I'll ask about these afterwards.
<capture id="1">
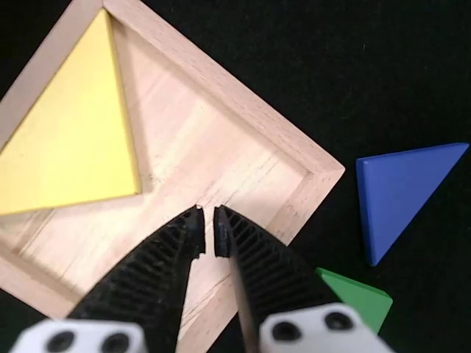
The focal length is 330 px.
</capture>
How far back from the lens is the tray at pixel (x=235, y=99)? 5.3 inches.
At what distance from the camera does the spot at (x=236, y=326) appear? 6.0 inches.
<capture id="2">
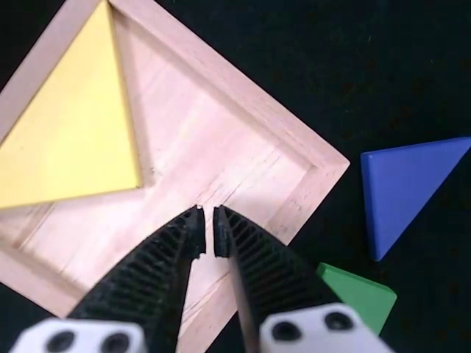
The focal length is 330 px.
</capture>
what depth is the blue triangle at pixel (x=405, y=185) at 5.6 inches.
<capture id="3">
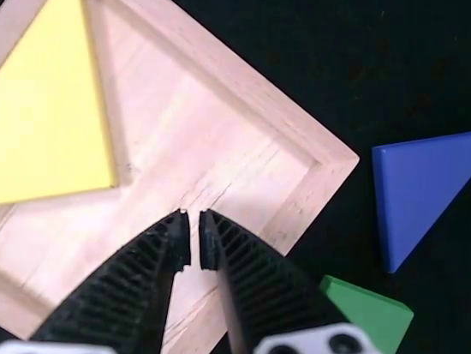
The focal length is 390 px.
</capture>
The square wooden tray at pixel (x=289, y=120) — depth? 5.4 inches.
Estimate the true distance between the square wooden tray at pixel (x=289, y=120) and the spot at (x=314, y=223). 1.6 inches.
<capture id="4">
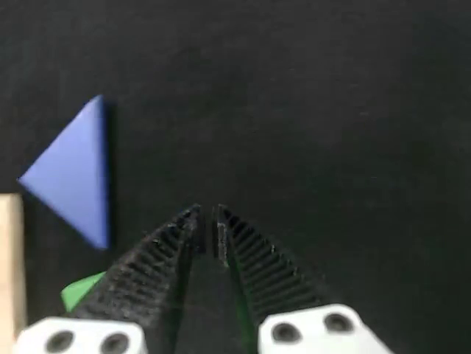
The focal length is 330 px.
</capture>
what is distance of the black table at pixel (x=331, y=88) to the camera 6.2 inches.
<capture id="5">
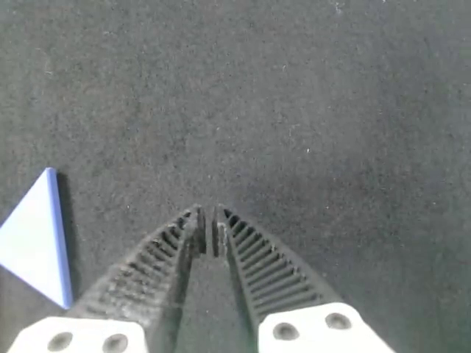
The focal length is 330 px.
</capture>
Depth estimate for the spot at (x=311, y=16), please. 7.3 inches.
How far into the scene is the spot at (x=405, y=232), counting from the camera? 6.6 inches.
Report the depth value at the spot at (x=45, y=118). 6.7 inches.
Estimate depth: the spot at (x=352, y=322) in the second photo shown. 3.0 inches.
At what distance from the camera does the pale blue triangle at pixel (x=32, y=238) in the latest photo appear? 6.0 inches.
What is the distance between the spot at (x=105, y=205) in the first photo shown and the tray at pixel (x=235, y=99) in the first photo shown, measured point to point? 2.7 inches.
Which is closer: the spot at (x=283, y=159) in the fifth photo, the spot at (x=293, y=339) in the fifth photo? The spot at (x=293, y=339) in the fifth photo.
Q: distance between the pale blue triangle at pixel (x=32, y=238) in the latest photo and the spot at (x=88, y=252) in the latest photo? 1.0 inches.
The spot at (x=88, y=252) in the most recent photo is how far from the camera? 6.3 inches.
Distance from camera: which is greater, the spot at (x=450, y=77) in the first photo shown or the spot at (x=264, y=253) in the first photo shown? The spot at (x=450, y=77) in the first photo shown.
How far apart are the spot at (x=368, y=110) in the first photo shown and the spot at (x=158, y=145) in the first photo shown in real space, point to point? 3.6 inches.
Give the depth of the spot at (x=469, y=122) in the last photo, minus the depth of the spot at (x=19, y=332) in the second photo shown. 1.5 inches.
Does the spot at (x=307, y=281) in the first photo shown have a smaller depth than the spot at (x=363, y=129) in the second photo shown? Yes.
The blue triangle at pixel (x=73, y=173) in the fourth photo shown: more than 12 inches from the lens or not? No.
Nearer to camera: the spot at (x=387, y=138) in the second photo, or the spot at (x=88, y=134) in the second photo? The spot at (x=88, y=134) in the second photo.
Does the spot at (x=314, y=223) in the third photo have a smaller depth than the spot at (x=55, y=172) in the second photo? No.
